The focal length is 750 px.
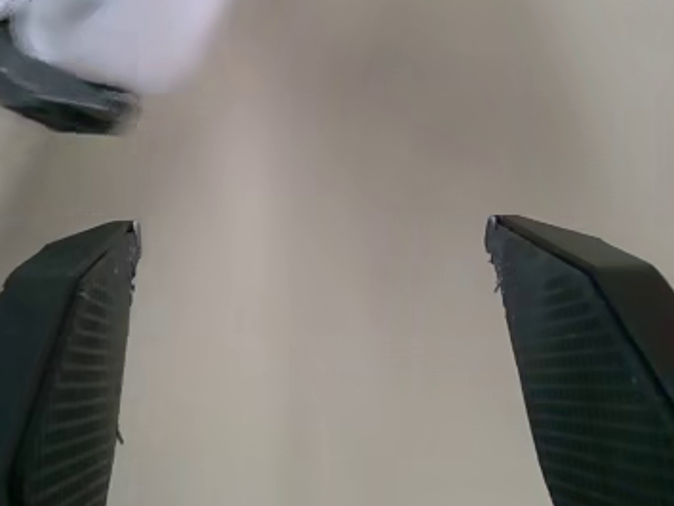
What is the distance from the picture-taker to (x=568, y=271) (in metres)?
0.079

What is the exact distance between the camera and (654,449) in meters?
0.065

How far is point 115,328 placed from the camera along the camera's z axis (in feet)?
0.273

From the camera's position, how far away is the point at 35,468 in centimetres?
5.9

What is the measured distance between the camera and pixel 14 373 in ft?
0.202

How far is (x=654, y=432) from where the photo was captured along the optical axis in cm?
6.5

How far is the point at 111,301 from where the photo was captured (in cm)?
8.2

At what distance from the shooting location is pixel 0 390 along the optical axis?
0.060 meters

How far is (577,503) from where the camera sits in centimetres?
8.0
